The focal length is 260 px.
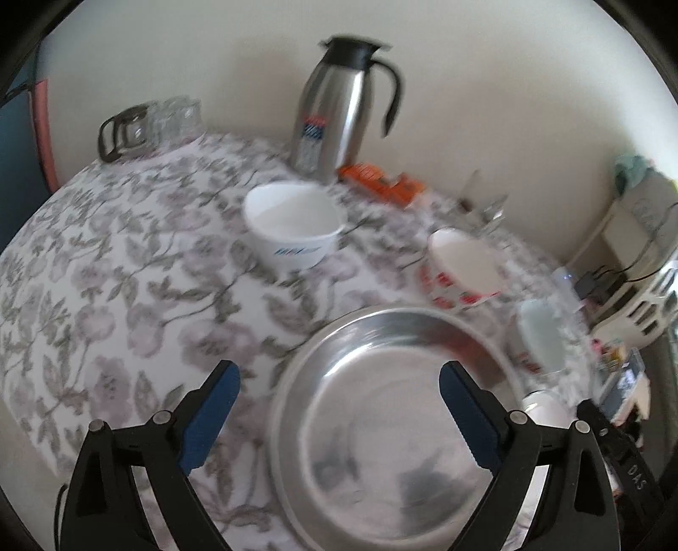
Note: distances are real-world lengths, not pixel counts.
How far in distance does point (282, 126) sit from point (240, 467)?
0.633 m

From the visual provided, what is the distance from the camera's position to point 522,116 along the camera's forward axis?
364 mm

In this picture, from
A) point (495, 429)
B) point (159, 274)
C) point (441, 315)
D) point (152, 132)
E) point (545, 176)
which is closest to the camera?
point (495, 429)

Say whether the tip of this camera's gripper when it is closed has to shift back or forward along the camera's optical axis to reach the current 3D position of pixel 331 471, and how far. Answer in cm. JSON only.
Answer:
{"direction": "forward", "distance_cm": 2.5}

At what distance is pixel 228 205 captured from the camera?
34.6 centimetres

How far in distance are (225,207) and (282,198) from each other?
10.0 cm

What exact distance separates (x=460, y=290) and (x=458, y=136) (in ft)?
1.322

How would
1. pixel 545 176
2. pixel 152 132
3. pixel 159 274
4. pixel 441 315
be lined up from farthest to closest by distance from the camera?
1. pixel 545 176
2. pixel 152 132
3. pixel 159 274
4. pixel 441 315

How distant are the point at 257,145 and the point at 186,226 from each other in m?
0.310

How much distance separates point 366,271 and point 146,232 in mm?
307

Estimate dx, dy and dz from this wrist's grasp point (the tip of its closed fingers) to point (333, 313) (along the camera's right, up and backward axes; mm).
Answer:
(-5, 11, -148)

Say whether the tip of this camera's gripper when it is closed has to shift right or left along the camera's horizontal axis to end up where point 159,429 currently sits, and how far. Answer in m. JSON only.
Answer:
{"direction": "left", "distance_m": 0.055}

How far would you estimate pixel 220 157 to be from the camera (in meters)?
0.433

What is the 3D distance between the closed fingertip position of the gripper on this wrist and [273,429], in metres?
0.065

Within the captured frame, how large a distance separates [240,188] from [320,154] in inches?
5.75

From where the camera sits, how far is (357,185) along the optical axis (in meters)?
0.427

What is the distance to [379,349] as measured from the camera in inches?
8.90

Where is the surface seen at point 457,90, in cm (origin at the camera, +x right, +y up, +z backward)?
(24.8, 41.7, -37.5)

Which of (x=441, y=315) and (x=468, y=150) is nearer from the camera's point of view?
(x=441, y=315)

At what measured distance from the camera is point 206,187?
364 millimetres

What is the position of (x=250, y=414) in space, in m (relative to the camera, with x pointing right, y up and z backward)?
(-0.074, -0.105, -0.196)

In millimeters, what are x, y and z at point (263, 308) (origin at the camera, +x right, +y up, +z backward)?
(-77, -17, -262)

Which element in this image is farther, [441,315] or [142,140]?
[142,140]

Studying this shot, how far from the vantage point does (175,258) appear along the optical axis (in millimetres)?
270

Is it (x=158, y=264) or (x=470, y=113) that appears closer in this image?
(x=158, y=264)

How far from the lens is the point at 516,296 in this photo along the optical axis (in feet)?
1.250

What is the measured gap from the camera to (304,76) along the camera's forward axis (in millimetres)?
416
